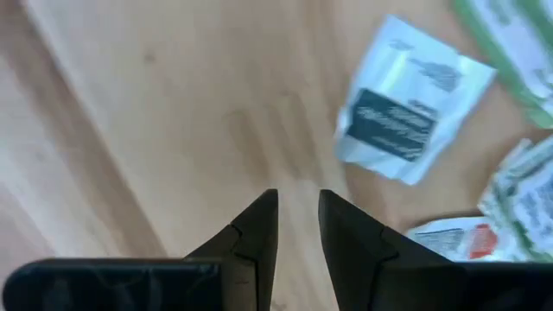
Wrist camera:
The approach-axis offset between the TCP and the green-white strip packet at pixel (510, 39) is 2.1 centimeters.
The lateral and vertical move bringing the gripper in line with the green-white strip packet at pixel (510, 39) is 8.0 centimeters to the right and 6.2 centimeters up.
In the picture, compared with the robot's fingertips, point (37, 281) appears lower.
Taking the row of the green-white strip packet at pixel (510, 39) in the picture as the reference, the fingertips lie below it.
